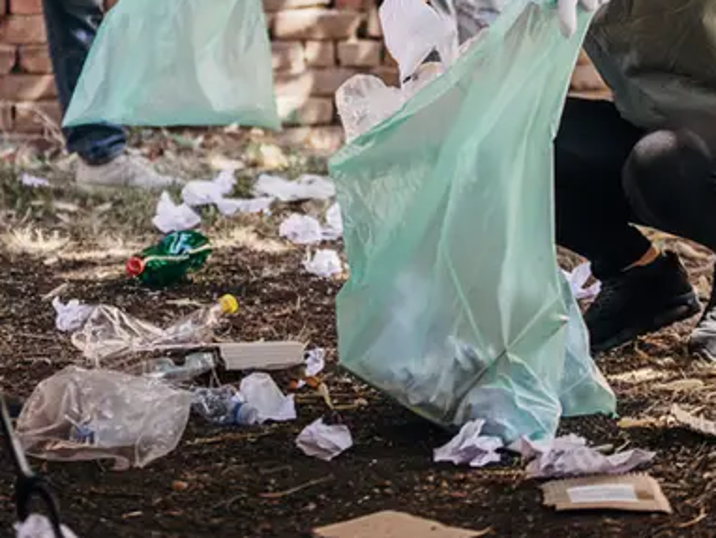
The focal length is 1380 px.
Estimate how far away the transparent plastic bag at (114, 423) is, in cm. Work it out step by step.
Edges: (22, 408), (186, 427)
Actual span ≈ 22.9 cm
Apparent span = √((186 − 22)² + (427 − 408)²) = 165 px
Depth = focal length × actual span ÷ apparent span = 1380 × 22.9 ÷ 165 = 191.5 cm
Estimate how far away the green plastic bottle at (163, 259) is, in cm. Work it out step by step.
Edges: (137, 281), (206, 236)
Actual span ≈ 17.1 cm
Apparent span = √((206 − 137)² + (281 − 236)²) = 82 px
Depth = focal length × actual span ÷ apparent span = 1380 × 17.1 ÷ 82 = 287.8 cm
